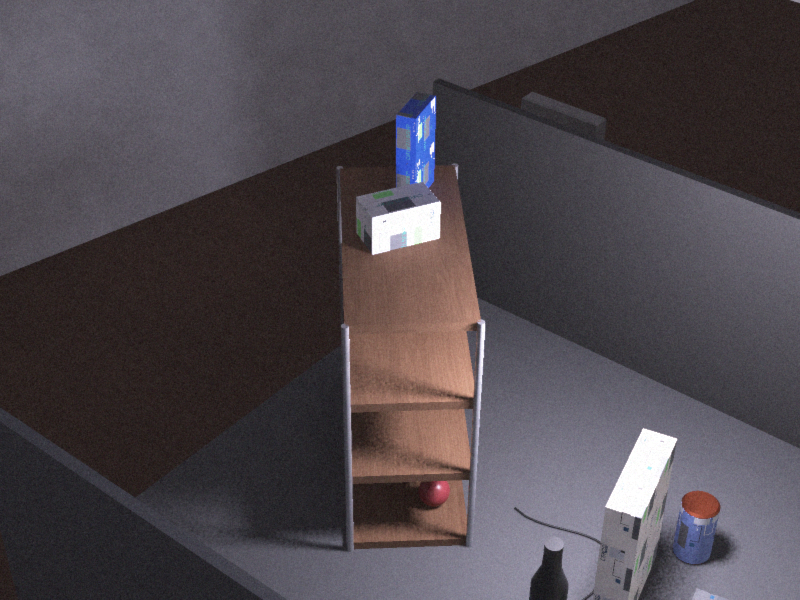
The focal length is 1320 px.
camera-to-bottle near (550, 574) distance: 2.05 m.
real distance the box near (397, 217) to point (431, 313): 0.19 m.
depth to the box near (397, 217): 2.15 m.
